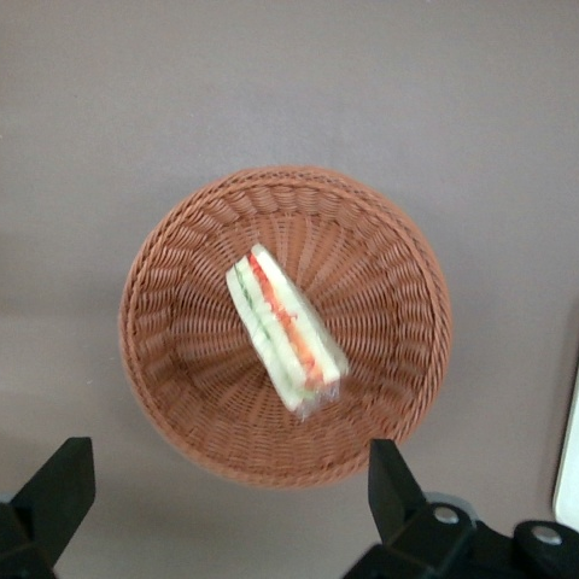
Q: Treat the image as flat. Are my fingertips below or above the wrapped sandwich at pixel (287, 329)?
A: below
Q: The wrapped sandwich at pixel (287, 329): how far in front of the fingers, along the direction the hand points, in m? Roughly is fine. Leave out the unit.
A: 0.20
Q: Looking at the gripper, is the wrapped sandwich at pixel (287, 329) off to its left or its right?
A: right
